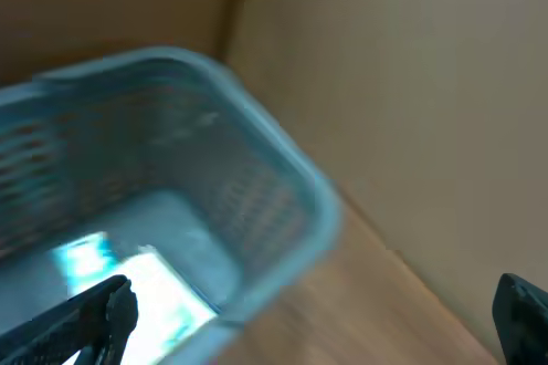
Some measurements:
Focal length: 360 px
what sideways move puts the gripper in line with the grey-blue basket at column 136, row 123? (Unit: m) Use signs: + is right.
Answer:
-0.231
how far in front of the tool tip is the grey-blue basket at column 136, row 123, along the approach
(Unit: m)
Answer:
0.365
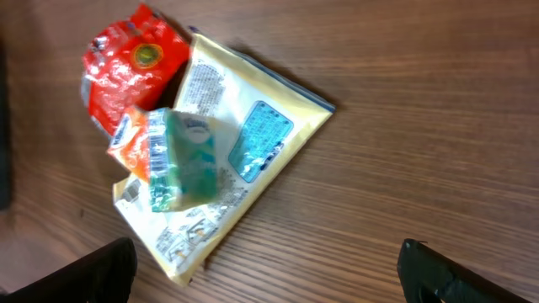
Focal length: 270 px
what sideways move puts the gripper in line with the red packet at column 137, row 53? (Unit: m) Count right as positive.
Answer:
-0.127
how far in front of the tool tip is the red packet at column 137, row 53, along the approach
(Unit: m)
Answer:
0.206
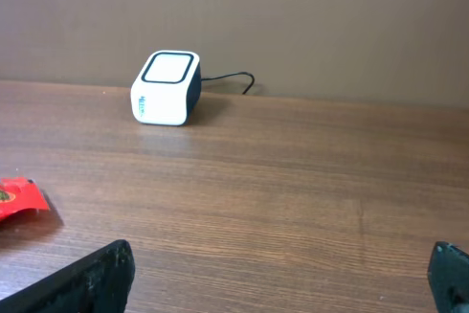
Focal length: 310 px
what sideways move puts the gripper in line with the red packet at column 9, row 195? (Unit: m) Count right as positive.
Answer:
-0.272
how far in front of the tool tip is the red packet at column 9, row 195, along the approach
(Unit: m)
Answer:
0.182
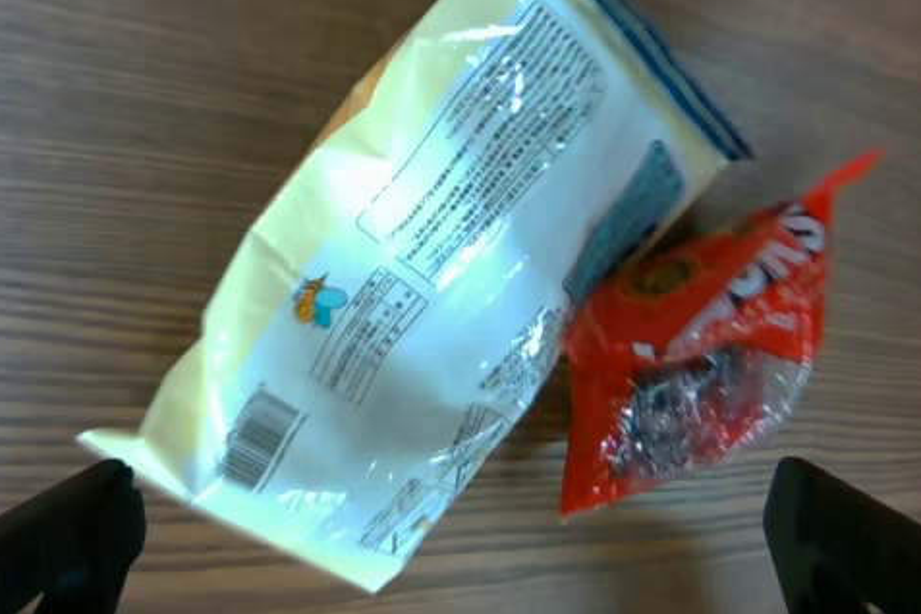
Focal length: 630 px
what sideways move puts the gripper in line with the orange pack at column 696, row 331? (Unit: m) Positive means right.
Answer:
0.080
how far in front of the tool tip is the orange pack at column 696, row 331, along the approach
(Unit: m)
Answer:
0.107
